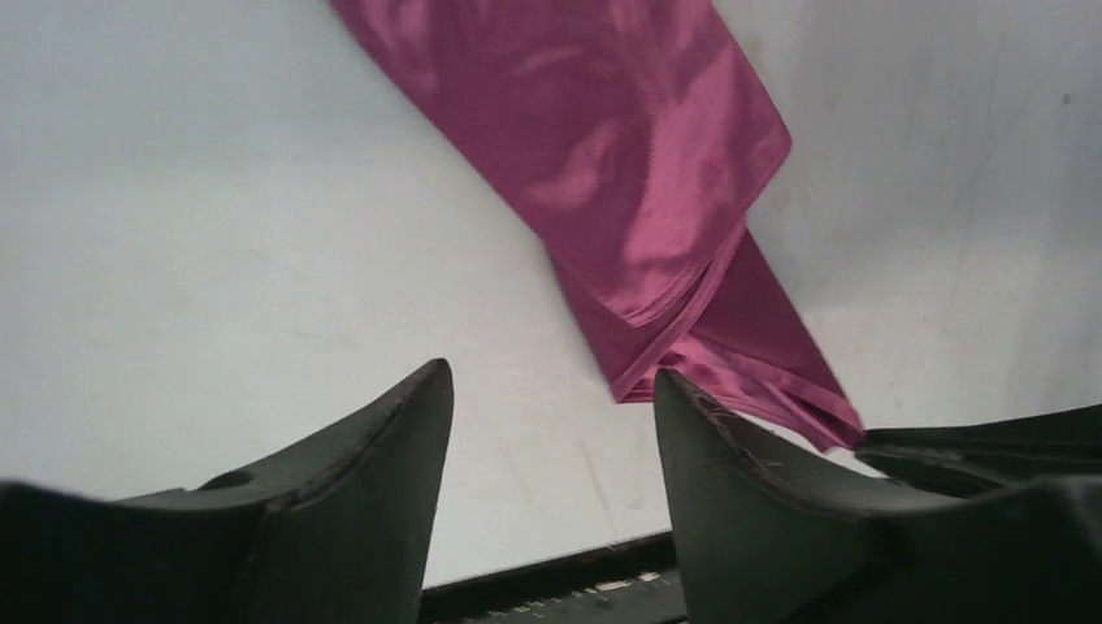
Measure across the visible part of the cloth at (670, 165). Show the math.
Actual size ≈ 13.6 cm
Edges: (548, 254), (767, 95)
Size in the image = √((767 - 548)² + (254 - 95)²) = 271 px
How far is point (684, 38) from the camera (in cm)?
25.3
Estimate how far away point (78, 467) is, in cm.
22.0
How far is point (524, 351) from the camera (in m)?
0.271
